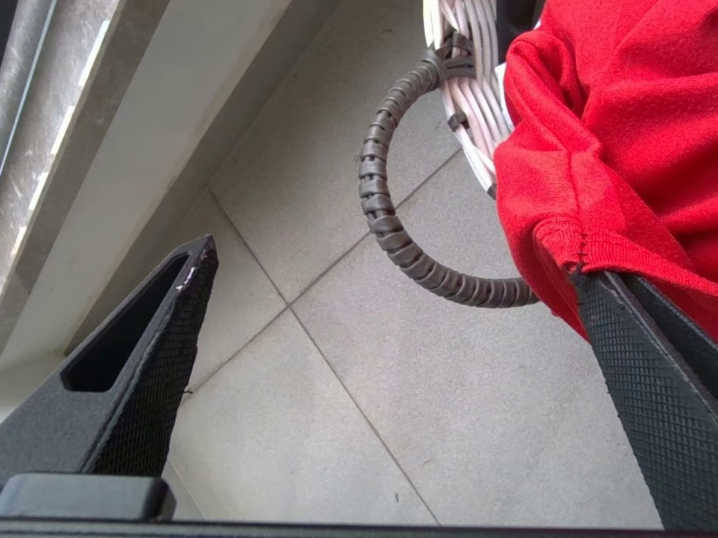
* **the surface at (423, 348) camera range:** 0.665 meters
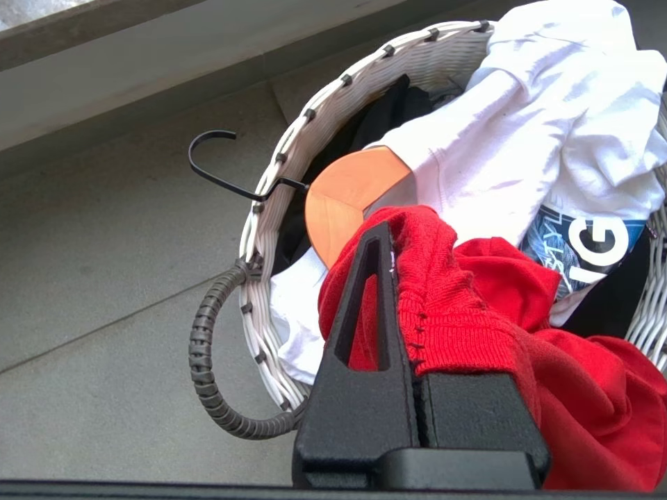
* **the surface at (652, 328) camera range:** 0.355 meters
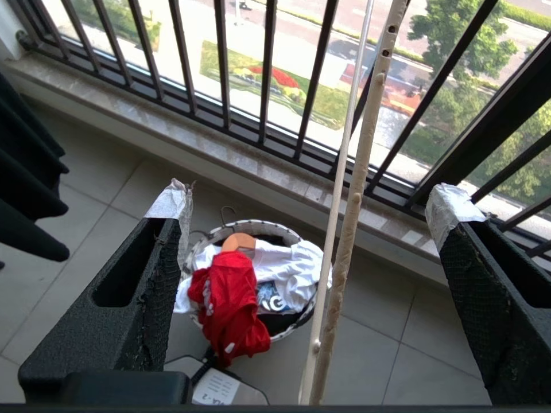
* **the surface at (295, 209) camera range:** 1.309 meters
